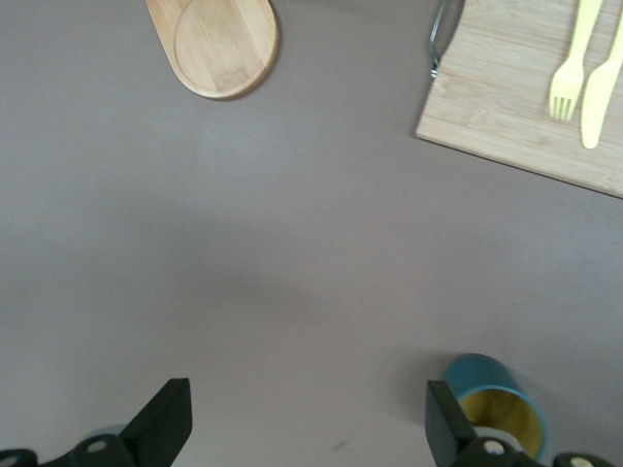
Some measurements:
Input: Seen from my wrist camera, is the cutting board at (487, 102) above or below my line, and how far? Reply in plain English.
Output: In the wrist view, the vertical jog that puts the tool tip in line with the cutting board at (487, 102) is 7.5 in up.
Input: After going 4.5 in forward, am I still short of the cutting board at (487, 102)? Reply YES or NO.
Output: YES
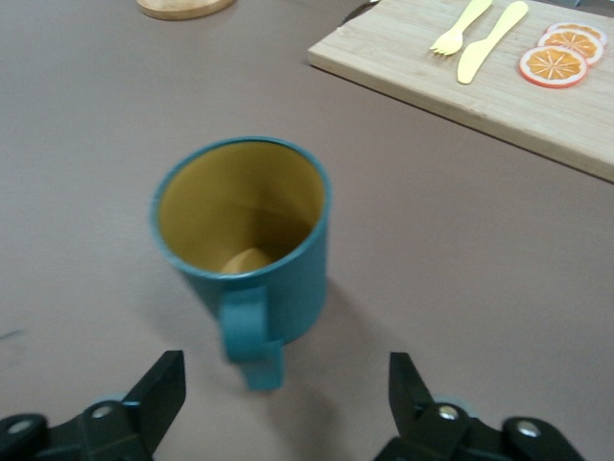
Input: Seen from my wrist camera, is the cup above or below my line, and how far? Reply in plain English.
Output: In the wrist view, the vertical jog that puts the tool tip in line with the cup is 2.8 in up.
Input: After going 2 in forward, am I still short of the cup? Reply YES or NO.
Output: YES
